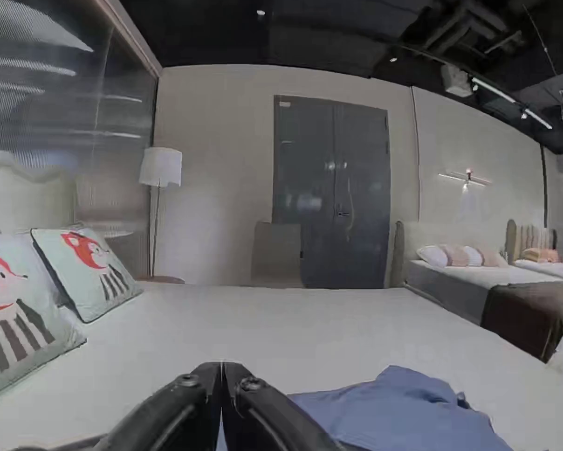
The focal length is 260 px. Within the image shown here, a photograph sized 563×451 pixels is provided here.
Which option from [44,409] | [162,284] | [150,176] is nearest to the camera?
[44,409]

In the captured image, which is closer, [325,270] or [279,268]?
[279,268]

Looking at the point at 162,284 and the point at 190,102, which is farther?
the point at 190,102

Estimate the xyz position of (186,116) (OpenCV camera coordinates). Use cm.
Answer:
(-104.0, -128.0, 276.9)

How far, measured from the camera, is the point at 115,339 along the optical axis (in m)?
0.603

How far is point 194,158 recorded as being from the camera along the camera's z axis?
2.779 meters

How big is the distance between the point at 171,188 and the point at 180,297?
1965 mm

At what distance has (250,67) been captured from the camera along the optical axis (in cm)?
286.5

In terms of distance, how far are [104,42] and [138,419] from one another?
2.431m

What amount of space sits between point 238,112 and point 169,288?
2.325 metres

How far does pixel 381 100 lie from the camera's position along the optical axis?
10.246 feet

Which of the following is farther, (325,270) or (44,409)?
(325,270)

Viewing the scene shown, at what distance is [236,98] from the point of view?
285.2 centimetres

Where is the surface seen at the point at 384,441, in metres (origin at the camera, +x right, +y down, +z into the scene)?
(0.197, 0.352, 0.333)

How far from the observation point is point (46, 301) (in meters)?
0.480

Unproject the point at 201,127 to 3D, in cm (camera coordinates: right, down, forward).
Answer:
(-86.6, -113.6, 279.4)

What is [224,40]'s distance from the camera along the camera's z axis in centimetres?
280.4

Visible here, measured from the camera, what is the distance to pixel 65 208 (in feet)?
3.709

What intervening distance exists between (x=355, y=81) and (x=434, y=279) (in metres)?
2.483

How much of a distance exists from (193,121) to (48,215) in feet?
7.005

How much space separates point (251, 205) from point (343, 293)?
5.835ft

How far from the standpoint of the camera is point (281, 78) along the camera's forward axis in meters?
2.923

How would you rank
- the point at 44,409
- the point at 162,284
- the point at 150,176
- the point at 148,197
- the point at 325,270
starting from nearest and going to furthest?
the point at 44,409
the point at 162,284
the point at 150,176
the point at 148,197
the point at 325,270
